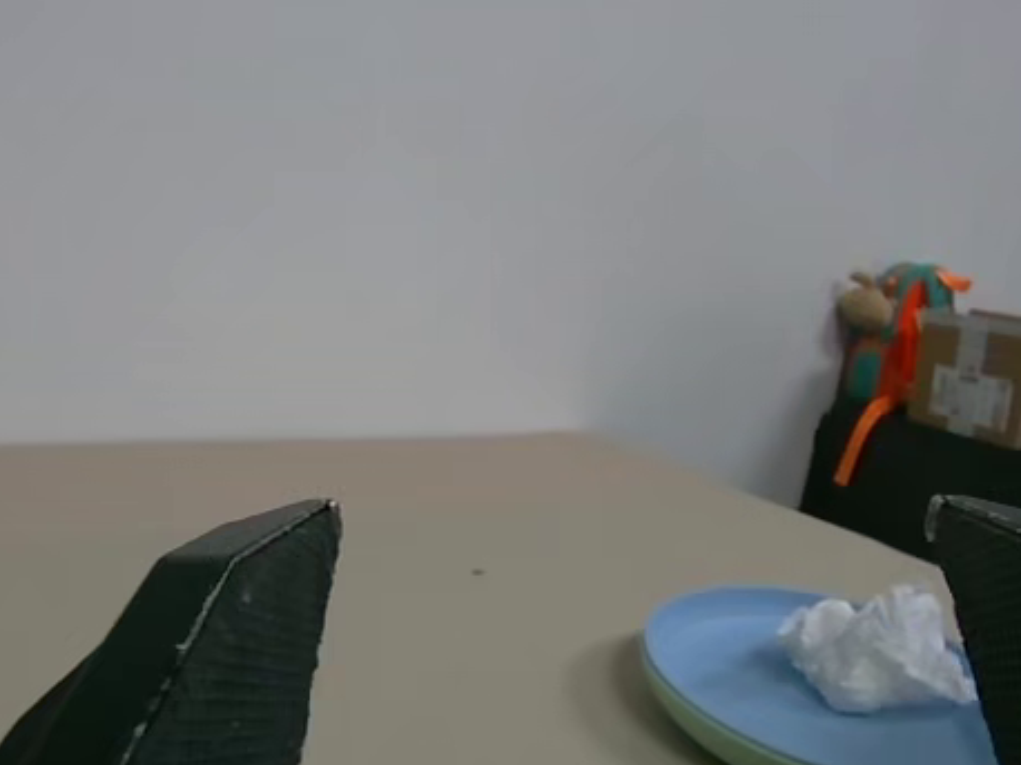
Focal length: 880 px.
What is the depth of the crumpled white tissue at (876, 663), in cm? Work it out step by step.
Real size ≈ 4.9 cm
Opposite edges: (865, 603), (885, 708)
Size in pixels = sqrt((885 - 865)^2 + (708 - 603)^2) = 107 px
Distance from the camera = focal length * real size / size in pixels = 880 * 4.9 / 107 = 40.3 cm
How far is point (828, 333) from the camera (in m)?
1.207
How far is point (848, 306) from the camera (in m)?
1.167
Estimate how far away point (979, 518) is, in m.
0.092
